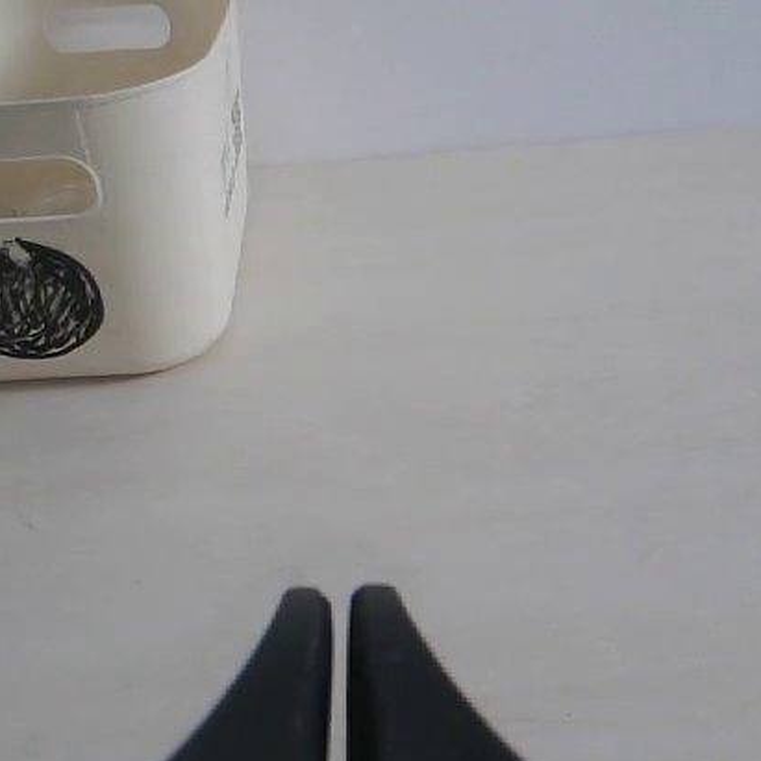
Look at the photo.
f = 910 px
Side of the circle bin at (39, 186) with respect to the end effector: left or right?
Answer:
Left
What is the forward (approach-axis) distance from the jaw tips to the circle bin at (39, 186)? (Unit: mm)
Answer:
401mm
